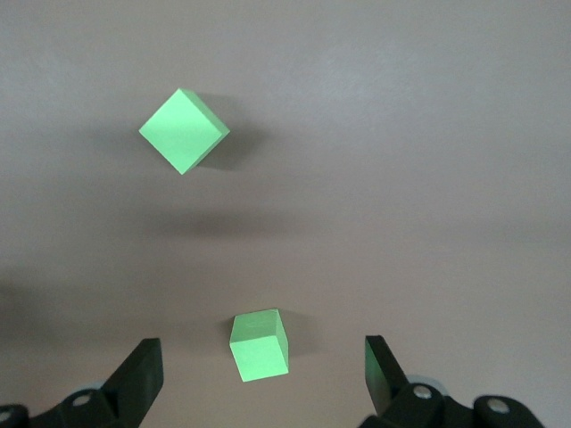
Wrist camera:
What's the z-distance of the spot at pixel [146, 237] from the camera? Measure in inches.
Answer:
Roughly 17.4 in
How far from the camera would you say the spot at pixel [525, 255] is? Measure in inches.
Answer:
Roughly 17.6 in
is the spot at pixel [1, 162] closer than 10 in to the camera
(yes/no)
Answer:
No
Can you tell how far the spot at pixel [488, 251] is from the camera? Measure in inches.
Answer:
Roughly 17.5 in
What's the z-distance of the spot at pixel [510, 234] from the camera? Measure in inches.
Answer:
Roughly 17.2 in
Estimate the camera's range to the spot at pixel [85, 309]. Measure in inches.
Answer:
Roughly 18.6 in
